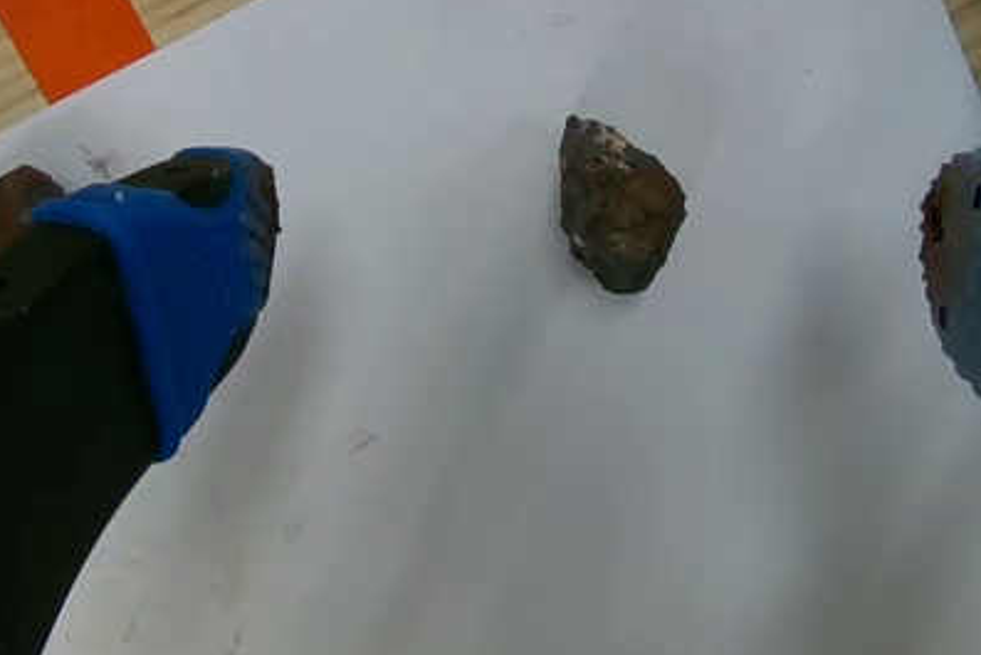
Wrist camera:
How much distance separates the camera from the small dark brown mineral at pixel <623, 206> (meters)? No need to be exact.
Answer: 0.14 meters
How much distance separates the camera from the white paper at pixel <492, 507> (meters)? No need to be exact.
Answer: 0.17 meters
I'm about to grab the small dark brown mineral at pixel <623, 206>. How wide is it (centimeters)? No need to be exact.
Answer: 2 centimeters
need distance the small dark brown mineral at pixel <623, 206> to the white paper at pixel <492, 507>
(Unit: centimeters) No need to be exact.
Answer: 6 centimeters
